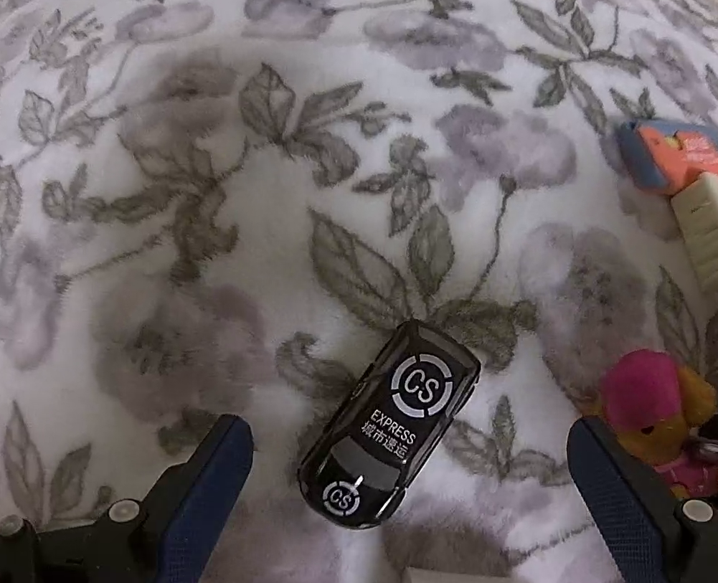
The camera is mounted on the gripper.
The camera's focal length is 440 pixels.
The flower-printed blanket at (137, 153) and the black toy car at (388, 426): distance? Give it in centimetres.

16.0cm

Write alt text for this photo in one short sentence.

A black toy car lies on a floral fabric between open gripper jaws, with other colorful items at the right edge.

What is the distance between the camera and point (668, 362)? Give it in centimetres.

12.2cm

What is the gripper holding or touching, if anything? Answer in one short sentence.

The gripper's jaws are open and not holding anything.

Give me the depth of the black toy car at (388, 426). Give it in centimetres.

12.1cm

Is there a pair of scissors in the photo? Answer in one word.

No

